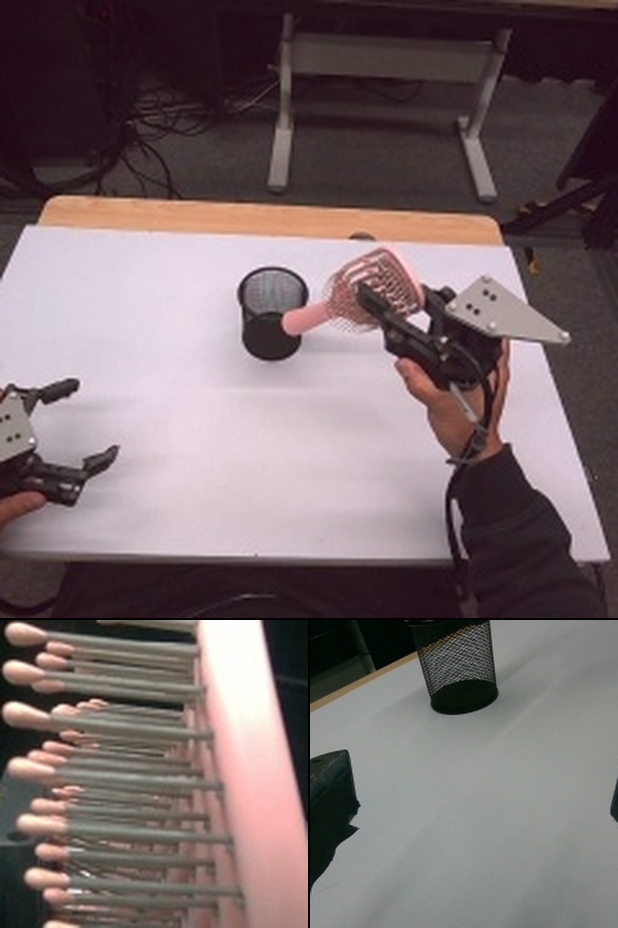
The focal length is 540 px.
Tell me how far into the scene the spot at pixel (x=282, y=924) sits, measured from the camera. (in centimeters) Digits only.
Answer: 6.5
Roughly how far is the spot at pixel (x=259, y=879) from the spot at pixel (x=262, y=924) in the actual scene in centimeters? Digits only.
Answer: 0.5
what is distance of the spot at pixel (x=282, y=827) to the camera
(in centimeters) Digits only.
Answer: 6.8
